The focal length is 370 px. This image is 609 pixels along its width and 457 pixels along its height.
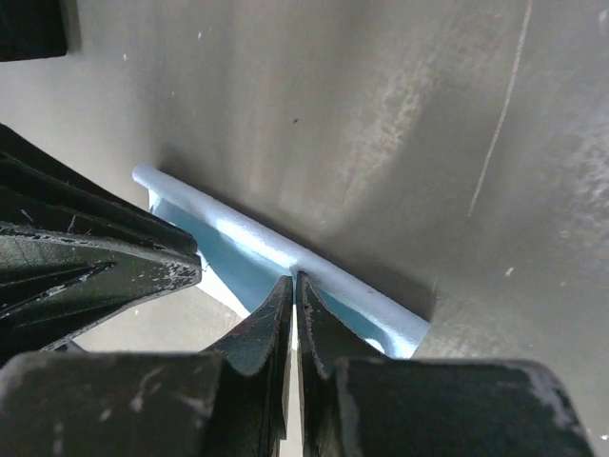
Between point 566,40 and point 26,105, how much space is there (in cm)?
25.3

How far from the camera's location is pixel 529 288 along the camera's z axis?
0.11 metres

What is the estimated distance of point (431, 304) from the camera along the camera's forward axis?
0.13m

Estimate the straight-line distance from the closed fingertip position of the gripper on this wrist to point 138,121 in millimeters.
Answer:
103

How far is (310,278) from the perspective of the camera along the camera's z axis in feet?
0.46

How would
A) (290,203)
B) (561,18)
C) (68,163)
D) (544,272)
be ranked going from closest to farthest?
(561,18), (544,272), (290,203), (68,163)

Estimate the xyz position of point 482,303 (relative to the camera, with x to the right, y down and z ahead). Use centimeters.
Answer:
(6.0, 2.4, 12.4)

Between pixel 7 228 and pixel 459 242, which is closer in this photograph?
pixel 7 228

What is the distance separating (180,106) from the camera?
0.502 ft

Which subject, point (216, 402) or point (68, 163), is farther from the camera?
point (68, 163)

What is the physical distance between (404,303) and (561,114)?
0.08 metres

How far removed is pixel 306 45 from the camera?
0.384ft

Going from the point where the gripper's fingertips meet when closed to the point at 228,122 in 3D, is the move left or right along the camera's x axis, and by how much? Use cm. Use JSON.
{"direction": "left", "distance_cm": 2.6}

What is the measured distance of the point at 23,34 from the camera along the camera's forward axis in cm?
15.4

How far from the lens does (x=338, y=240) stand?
0.14m

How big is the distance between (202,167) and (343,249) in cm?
7.1

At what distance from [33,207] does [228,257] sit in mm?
79

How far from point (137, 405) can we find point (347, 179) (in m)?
0.11

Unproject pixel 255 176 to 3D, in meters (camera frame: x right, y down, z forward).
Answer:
(-0.020, -0.022, 0.149)

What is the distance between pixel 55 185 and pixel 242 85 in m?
0.07

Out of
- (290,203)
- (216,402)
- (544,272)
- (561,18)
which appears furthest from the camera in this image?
(290,203)

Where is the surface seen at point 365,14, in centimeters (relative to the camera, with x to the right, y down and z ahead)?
(1.7, -6.2, 10.5)

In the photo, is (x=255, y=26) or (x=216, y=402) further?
(x=255, y=26)

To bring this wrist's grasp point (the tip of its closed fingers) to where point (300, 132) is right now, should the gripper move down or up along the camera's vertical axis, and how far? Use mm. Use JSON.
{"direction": "up", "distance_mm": 55}

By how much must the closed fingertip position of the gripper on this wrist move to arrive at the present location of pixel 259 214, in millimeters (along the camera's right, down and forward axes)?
(-15, -27, 7)

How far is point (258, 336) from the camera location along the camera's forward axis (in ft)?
0.28

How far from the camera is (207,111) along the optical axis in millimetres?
147
